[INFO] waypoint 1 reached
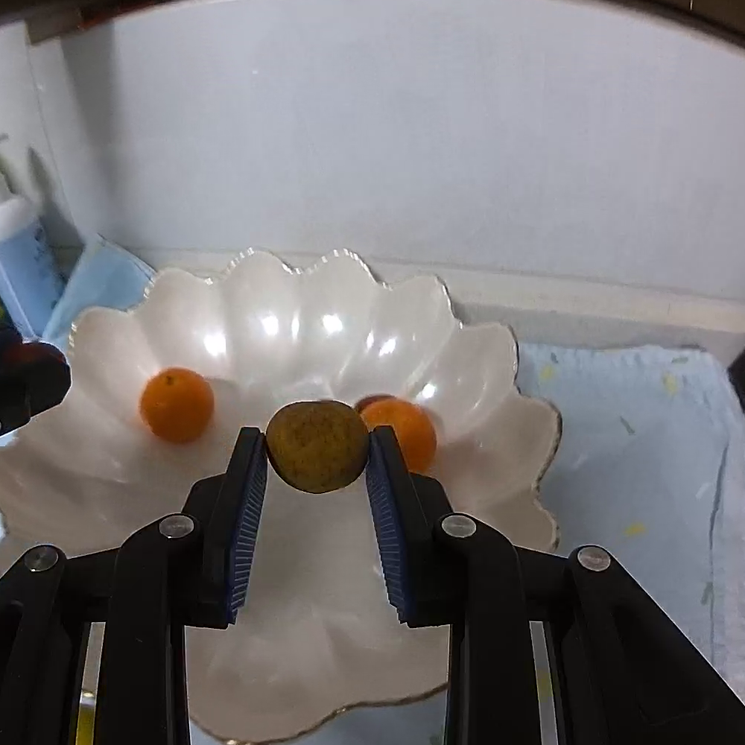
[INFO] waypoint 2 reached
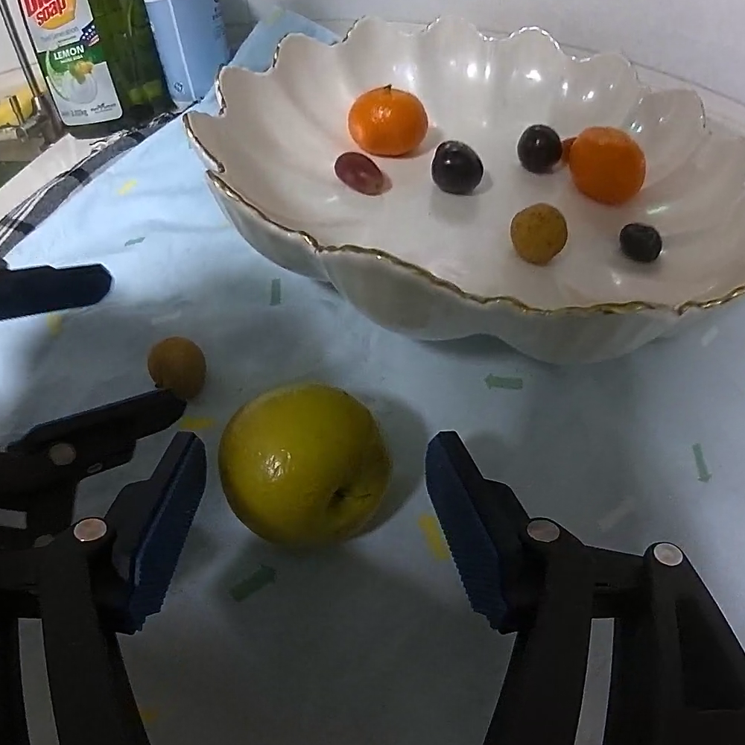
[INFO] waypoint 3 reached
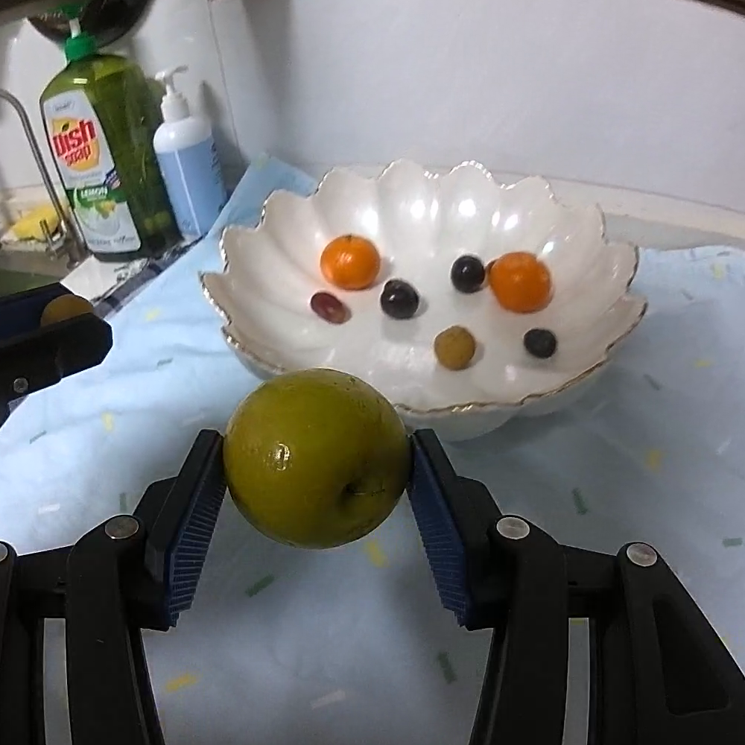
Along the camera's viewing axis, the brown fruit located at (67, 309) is 145 mm out.
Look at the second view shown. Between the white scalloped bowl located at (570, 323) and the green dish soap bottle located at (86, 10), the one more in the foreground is the white scalloped bowl.
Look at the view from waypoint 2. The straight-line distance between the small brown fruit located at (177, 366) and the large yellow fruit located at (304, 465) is 76 mm.
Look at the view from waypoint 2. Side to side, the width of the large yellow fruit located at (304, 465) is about 45 mm.
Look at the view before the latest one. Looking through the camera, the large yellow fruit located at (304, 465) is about 106 mm away.
